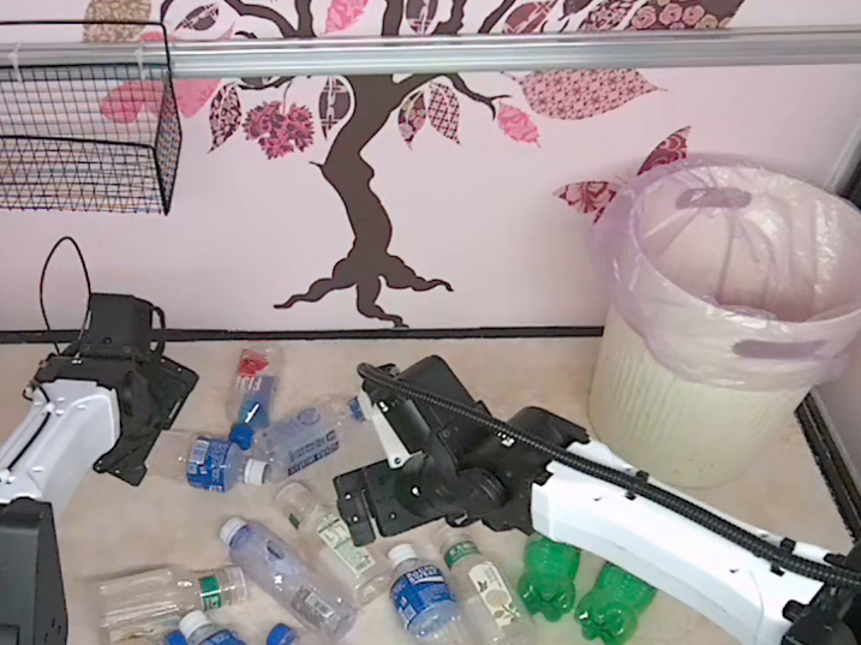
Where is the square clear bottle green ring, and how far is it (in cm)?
(141, 602), 95.1 cm
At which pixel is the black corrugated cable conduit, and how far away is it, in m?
(567, 466), 0.587 m
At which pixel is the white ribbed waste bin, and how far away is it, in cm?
(667, 420), 99.3 cm
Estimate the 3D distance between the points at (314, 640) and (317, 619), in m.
0.025
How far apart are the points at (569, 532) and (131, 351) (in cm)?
42.3
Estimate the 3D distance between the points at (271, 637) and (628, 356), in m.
0.502
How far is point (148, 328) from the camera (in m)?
0.833
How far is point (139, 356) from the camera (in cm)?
81.9
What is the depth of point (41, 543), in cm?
54.2
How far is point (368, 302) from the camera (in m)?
1.248
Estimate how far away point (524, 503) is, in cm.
60.0
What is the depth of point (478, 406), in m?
0.674
